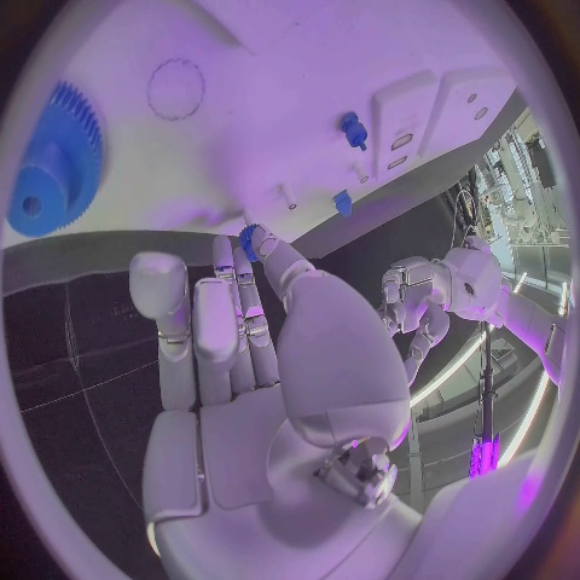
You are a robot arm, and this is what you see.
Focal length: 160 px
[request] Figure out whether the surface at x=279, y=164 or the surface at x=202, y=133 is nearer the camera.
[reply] the surface at x=202, y=133
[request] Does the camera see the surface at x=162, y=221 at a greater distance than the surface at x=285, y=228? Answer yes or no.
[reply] no
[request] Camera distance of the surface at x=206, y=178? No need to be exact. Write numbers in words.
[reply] nine centimetres
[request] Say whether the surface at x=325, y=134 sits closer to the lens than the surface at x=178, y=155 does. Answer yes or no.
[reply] no
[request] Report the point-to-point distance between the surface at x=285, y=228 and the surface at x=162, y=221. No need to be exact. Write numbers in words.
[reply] seventeen centimetres
